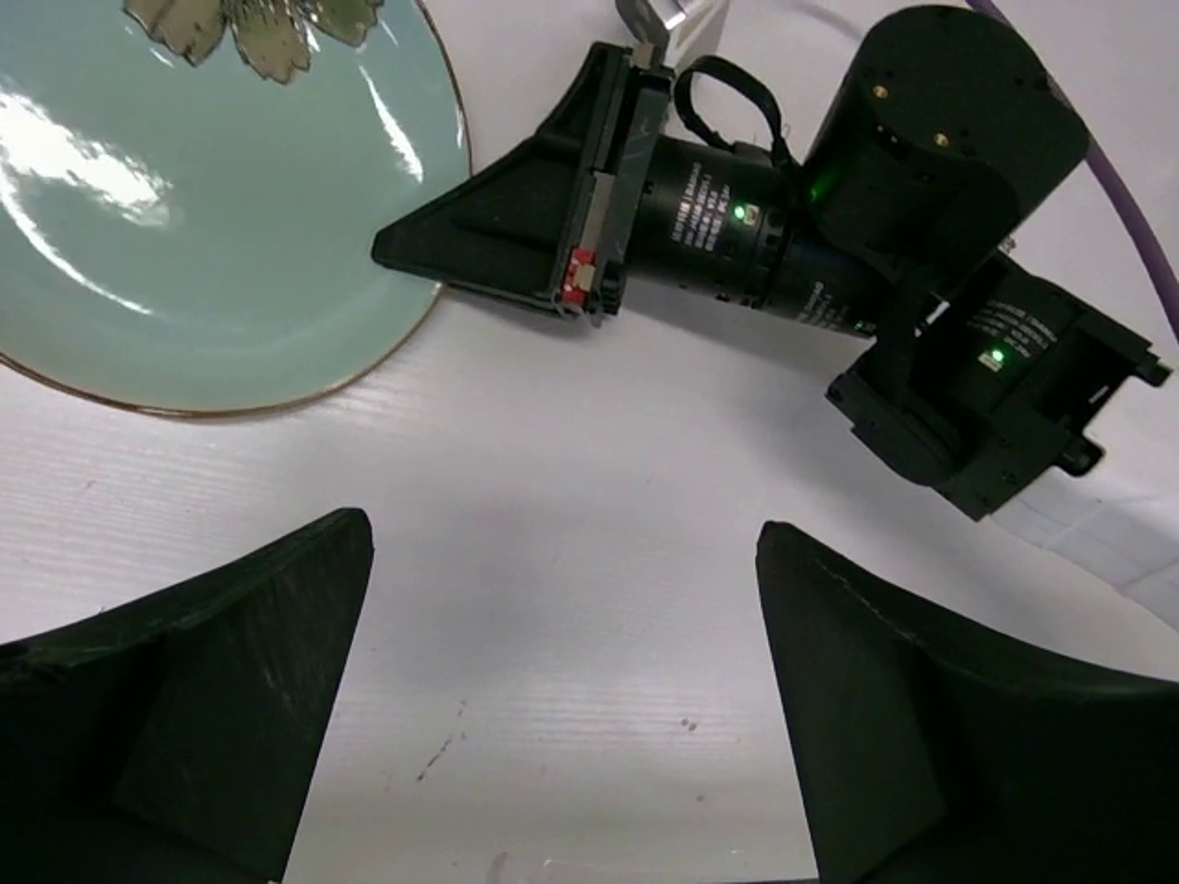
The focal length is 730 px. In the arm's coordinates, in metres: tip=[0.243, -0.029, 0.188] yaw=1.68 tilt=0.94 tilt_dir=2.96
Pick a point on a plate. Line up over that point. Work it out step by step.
Plate: at (194, 212)
Spot straight below the gripper: (427, 488)
Offset right in the picture ≈ -0.091 m
Offset up in the picture ≈ 0.106 m
Picture right, in the arm's axes = (cos(yaw), sin(yaw)) = (cos(1.68), sin(1.68)) = (-0.109, 0.994)
Picture up, in the arm's axes = (-sin(yaw), cos(yaw)) = (-0.994, -0.109)
Move = offset right * picture right + offset up * picture up = -0.091 * (-0.109, 0.994) + 0.106 * (-0.994, -0.109) = (-0.095, -0.102) m
New position = tip + move = (0.243, -0.029) + (-0.095, -0.102) = (0.148, -0.131) m
Distance to move = sqrt((-0.095)^2 + (-0.102)^2) = 0.139 m
Lined up before the move (within 0.02 m)? 0.139 >= 0.02, so no
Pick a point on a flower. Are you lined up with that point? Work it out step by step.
Flower: at (268, 28)
Spot straight below the gripper: (427, 488)
Offset right in the picture ≈ -0.067 m
Offset up in the picture ≈ 0.179 m
Picture right, in the arm's axes = (cos(yaw), sin(yaw)) = (cos(1.68), sin(1.68)) = (-0.109, 0.994)
Picture up, in the arm's axes = (-sin(yaw), cos(yaw)) = (-0.994, -0.109)
Move = offset right * picture right + offset up * picture up = -0.067 * (-0.109, 0.994) + 0.179 * (-0.994, -0.109) = (-0.171, -0.086) m
New position = tip + move = (0.243, -0.029) + (-0.171, -0.086) = (0.072, -0.115) m
Distance to move = sqrt((-0.171)^2 + (-0.086)^2) = 0.191 m
Lined up (within 0.02 m)? 0.191 >= 0.02, so no
